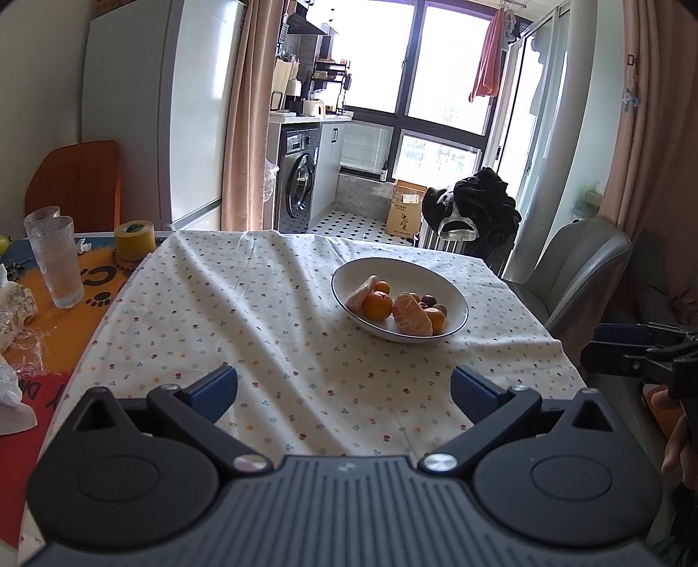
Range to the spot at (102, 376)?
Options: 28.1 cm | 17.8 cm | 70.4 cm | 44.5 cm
28.1 cm
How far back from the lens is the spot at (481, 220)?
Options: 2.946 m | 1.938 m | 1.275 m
1.275 m
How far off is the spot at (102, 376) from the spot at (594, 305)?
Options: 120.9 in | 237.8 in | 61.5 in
61.5 in
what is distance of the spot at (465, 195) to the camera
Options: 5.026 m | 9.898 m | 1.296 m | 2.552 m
1.296 m
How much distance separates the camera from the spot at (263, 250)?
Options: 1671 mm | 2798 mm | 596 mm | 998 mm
596 mm
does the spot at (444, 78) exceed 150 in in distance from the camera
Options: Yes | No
No
